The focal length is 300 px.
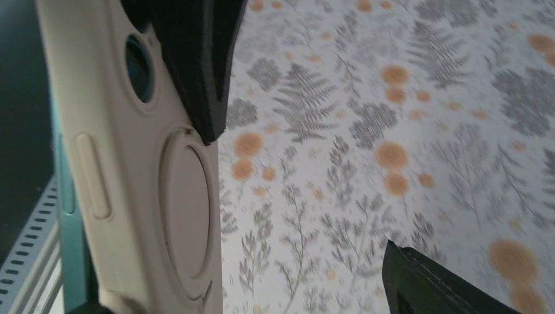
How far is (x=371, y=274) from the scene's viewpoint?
0.32 m

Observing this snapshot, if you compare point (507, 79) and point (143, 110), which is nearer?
point (143, 110)

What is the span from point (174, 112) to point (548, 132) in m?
0.48

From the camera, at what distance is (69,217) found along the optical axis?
0.07 meters

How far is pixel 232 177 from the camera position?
39.9 centimetres

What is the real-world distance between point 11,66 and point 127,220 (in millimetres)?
709

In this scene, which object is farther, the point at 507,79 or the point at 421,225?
the point at 507,79

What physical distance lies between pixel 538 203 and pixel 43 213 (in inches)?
24.54

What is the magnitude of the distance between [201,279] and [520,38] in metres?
0.60

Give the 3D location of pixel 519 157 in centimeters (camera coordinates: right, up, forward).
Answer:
(30.7, 0.0, 36.9)

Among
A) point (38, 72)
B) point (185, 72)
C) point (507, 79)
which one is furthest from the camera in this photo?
point (38, 72)

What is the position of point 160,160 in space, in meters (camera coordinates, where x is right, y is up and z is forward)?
(-0.033, -0.001, 0.083)

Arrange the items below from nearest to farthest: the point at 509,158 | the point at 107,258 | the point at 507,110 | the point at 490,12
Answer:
the point at 107,258 < the point at 509,158 < the point at 507,110 < the point at 490,12

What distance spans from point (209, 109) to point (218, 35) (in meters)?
0.03

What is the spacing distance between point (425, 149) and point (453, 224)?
103 millimetres

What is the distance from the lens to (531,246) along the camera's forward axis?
1.036ft

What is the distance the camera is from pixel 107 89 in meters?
0.06

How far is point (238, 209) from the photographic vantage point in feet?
1.23

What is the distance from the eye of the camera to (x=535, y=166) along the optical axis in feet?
1.18

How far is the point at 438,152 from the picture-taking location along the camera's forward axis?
385mm

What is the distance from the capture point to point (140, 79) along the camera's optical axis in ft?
0.25

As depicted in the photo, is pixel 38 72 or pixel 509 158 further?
pixel 38 72

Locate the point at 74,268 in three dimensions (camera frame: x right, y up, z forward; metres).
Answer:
(-0.049, -0.027, 0.070)
